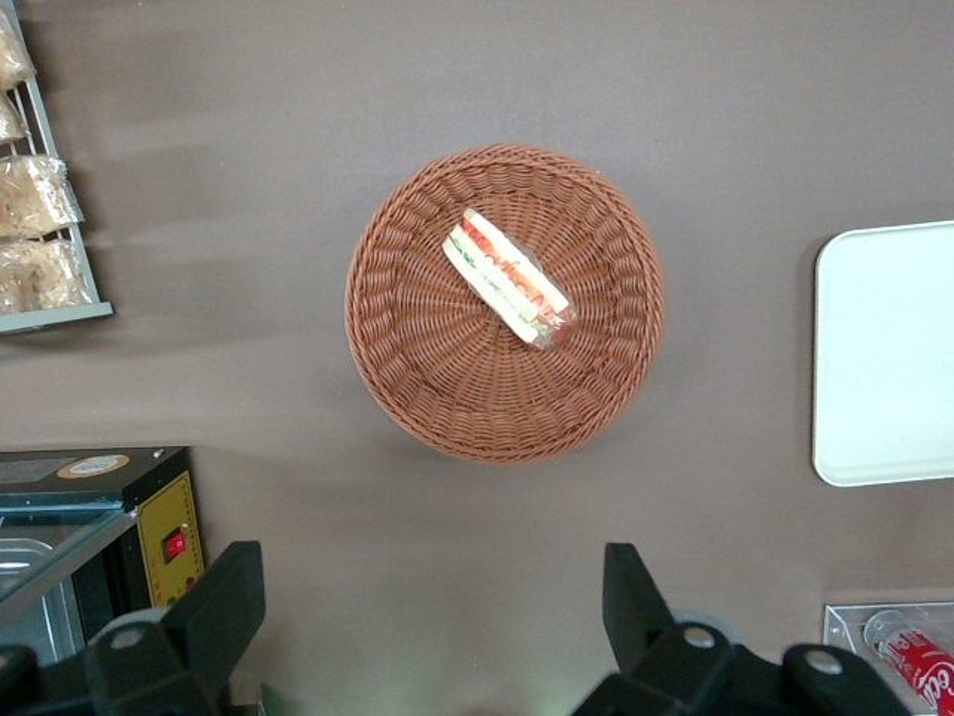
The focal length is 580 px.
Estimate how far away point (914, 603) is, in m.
0.64
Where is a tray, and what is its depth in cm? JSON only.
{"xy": [896, 358], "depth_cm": 58.8}
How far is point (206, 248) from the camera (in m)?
0.58
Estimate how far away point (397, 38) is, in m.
0.54
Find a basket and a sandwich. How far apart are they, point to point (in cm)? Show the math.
Basket: pixel (400, 366), depth ≈ 58.1 cm
Sandwich: pixel (509, 281), depth ≈ 47.7 cm
Offset across the image ≈ 12.6 cm
Depth offset = 58.1 − 47.7 = 10.4 cm
Total distance = √(offset across the image² + depth offset²) = √(12.6² + 10.4²) = 16.3 cm
